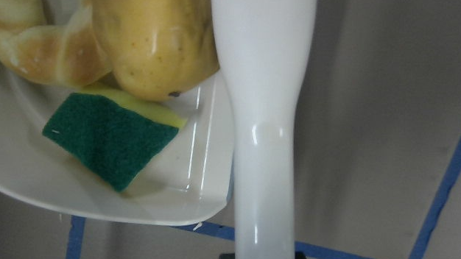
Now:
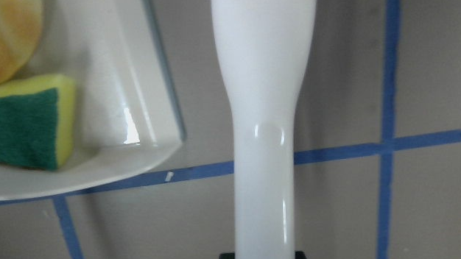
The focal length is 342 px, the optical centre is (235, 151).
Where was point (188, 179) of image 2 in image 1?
[215, 236]
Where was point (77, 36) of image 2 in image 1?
hidden
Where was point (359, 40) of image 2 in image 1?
[422, 172]
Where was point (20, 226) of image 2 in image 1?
[28, 221]
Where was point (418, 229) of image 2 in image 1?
out of view
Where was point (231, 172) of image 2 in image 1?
hidden
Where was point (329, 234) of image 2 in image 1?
out of view
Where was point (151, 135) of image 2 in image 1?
[201, 187]
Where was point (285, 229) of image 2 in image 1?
moved
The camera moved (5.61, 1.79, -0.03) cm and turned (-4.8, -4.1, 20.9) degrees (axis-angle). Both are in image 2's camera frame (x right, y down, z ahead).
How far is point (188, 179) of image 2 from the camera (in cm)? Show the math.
Match in image 1: (215, 236)
Lens distortion: small
With the camera's turn undone = (215, 236) rotated by (4.8, 4.1, -20.9) degrees = (265, 204)
Disparity in x = 265 - 188 = 77 px
Pixels from centre = 265 - 235 = 30 px
Depth = (focal length × move right - pixels from centre × move ahead) / disparity = (342 × 5.61 - 30 × (-0.03)) / 77 = (1918.62 - (-0.9)) / 77 = 1919.52 / 77 = 24.9 cm
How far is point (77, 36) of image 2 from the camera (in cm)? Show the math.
Match in image 1: hidden, so can't triangulate
Depth ≈ 21.0 cm
